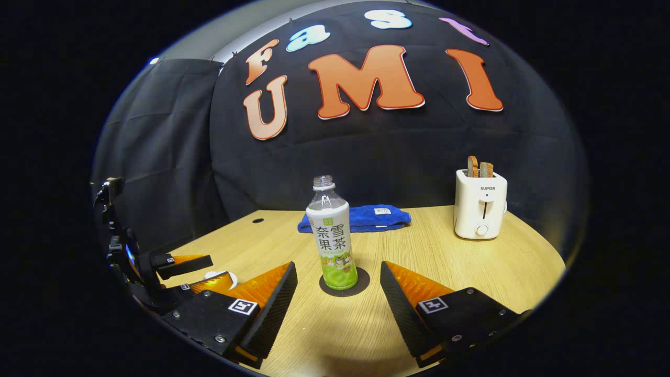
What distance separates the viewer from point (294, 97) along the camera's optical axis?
1.792 feet

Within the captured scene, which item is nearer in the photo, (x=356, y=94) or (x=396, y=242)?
(x=396, y=242)

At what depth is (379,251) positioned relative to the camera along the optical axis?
350mm

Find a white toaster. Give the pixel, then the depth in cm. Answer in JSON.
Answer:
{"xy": [480, 201], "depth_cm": 24.9}

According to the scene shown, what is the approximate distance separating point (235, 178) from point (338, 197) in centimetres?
83.3

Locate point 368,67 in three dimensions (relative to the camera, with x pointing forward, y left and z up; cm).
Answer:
(39.9, -10.3, 47.5)

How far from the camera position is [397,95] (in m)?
0.41

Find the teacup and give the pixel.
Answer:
(234, 281)

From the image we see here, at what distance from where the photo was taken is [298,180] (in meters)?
0.67

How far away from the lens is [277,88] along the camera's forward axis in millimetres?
560

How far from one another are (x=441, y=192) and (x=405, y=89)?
1.294 feet

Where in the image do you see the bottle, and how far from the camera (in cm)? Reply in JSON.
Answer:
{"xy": [335, 241], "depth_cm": 21.6}

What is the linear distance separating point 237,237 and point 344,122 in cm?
59.7

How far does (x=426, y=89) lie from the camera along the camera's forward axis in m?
0.36

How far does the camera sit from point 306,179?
2.141ft

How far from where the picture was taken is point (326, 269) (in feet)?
0.78

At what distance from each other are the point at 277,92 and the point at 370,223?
69.6 cm

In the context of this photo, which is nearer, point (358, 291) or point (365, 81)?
point (358, 291)

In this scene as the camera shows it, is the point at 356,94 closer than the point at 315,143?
Yes

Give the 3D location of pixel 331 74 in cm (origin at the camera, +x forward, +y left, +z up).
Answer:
(45.5, 2.0, 48.2)
